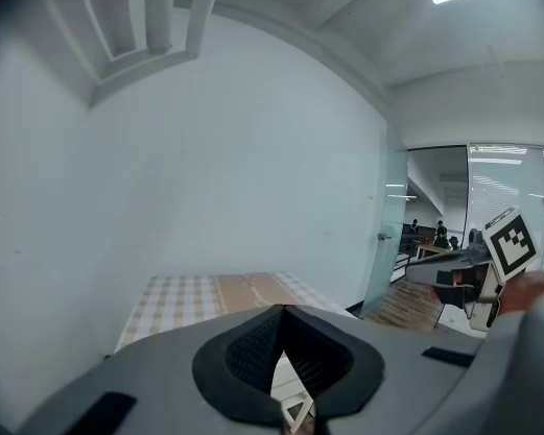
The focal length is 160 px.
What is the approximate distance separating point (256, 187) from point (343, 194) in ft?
2.565

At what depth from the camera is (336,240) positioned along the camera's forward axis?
50.05 inches

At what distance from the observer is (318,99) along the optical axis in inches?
41.97

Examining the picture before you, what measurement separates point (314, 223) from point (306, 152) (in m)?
0.521

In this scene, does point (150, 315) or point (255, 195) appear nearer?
point (150, 315)

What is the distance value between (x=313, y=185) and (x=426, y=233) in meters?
3.931

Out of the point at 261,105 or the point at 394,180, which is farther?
the point at 394,180

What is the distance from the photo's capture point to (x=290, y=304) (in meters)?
0.593

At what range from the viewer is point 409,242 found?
2922 millimetres

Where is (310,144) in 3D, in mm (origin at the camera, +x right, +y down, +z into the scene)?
(274, -532, 1066)

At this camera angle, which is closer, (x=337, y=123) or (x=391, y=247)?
(x=337, y=123)

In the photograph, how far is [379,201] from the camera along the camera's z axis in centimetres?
154.3

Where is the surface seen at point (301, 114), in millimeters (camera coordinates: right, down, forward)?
(200, -743, 1009)

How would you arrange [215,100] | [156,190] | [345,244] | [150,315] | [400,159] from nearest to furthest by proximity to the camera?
[150,315], [156,190], [215,100], [345,244], [400,159]

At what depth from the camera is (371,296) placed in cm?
149.4

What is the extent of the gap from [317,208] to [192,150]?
2.955ft

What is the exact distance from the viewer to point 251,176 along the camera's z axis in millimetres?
901

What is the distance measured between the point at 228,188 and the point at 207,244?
32.8cm

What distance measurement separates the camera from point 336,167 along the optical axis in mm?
1203

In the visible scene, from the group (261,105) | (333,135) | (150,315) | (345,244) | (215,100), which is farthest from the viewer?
(345,244)

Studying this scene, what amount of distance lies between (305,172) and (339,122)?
0.628 meters

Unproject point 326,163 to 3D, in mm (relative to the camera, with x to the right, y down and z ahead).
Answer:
(415, -425, 1147)

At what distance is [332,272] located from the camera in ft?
4.178
